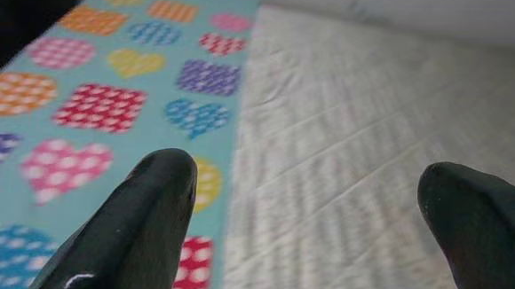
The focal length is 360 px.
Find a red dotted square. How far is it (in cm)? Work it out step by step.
Location: (109, 109)
Edge pixels: (64, 103), (138, 113)
Span in pixels = sqrt((138 - 64)^2 + (113 - 103)^2) = 75 px
Real span ≈ 13.5 cm
Distance = focal length * real span / span in pixels = 360 * 13.5 / 75 = 64.8 cm
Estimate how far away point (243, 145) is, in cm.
67.9
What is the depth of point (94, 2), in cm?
99.8
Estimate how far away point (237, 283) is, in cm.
46.7
